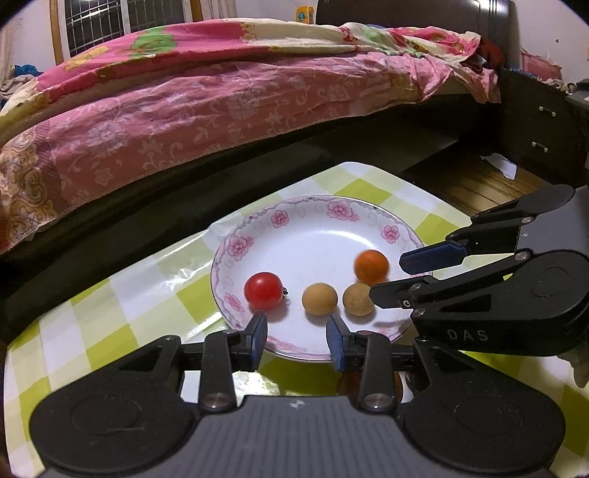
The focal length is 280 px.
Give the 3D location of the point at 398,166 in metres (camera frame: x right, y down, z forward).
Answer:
(0.220, -0.187, 0.527)

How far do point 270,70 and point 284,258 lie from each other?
24.2cm

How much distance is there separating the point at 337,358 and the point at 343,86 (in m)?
0.39

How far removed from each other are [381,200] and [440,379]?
0.923 feet

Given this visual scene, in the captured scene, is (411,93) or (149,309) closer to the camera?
(149,309)

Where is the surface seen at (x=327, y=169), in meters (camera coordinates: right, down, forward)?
(0.045, -0.117, 0.362)

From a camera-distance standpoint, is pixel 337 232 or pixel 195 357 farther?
pixel 337 232

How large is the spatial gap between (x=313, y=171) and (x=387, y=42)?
489mm

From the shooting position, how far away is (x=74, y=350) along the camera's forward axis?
0.595ft

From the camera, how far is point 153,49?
25.8 centimetres

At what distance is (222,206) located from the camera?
1.021ft

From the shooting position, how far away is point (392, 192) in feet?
1.08

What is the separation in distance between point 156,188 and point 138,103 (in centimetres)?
9.8

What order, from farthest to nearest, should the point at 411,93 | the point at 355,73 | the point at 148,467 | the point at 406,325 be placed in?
the point at 411,93 > the point at 355,73 > the point at 406,325 > the point at 148,467

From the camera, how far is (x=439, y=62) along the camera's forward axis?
47.1 cm

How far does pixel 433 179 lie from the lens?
2.795ft

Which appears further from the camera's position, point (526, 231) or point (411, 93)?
point (411, 93)

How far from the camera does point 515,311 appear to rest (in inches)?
2.81

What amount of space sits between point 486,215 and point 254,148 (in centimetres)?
26.6

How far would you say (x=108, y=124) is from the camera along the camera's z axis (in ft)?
0.67

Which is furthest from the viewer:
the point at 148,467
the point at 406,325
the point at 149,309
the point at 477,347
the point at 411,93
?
the point at 411,93

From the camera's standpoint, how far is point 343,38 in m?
0.38

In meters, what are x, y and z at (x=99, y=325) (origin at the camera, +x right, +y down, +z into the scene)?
(-0.183, 0.067, 0.203)
